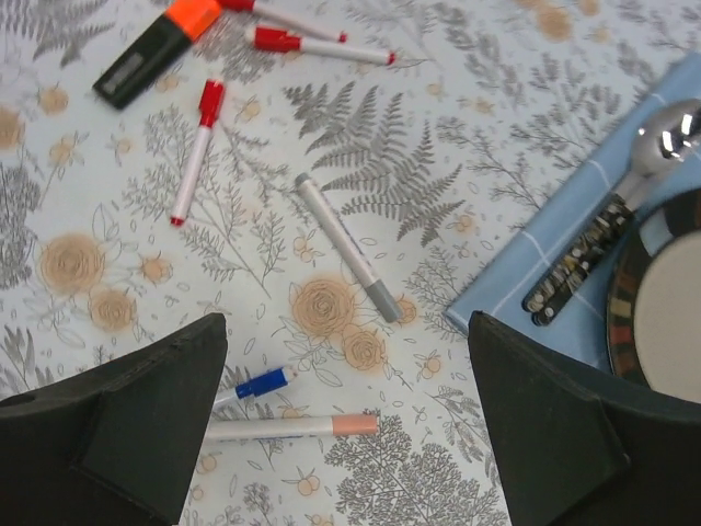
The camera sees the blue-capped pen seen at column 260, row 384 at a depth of 28 centimetres.
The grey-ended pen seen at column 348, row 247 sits 31 centimetres from the camera.
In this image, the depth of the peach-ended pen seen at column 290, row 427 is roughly 28 centimetres.
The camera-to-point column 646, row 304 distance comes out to 32 centimetres.
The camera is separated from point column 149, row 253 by 29 centimetres.
